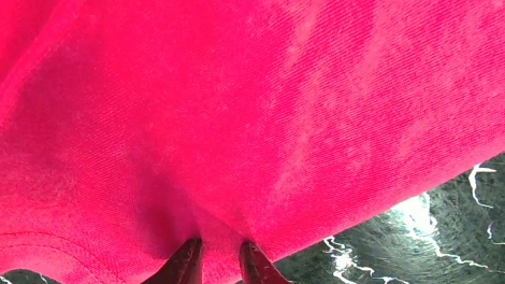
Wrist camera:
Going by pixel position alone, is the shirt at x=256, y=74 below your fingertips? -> No.
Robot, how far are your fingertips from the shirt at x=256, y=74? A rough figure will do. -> About 0.07 metres.
